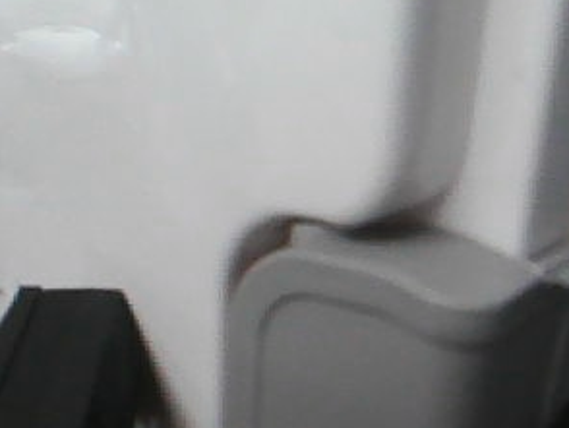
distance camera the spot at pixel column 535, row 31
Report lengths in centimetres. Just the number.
7.4
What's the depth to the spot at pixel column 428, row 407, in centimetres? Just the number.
8.2
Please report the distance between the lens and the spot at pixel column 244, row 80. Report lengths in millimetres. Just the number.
88
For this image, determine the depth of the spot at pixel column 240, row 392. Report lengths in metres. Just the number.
0.098
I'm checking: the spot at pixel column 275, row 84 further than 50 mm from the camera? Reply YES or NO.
YES
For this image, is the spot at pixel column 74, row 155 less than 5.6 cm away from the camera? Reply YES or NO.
NO
